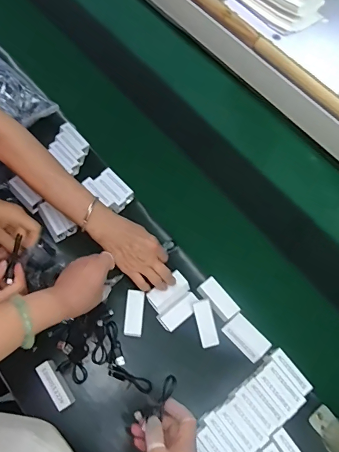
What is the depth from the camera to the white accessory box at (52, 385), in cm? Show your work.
Edge pixels: (43, 362), (68, 407)
True size across the view ~ 8.3 cm
Apparent size = sqrt((68 - 43)**2 + (407 - 362)**2) = 51 px
Focal length ~ 370 px
Distance from the camera = focal length * true size / apparent size = 370 * 8.3 / 51 = 60.2 cm
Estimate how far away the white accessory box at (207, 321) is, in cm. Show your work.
Edge pixels: (200, 300), (211, 347)
True size across the view ~ 8.3 cm
Apparent size = sqrt((211 - 200)**2 + (347 - 300)**2) = 48 px
Distance from the camera = focal length * true size / apparent size = 370 * 8.3 / 48 = 64.0 cm
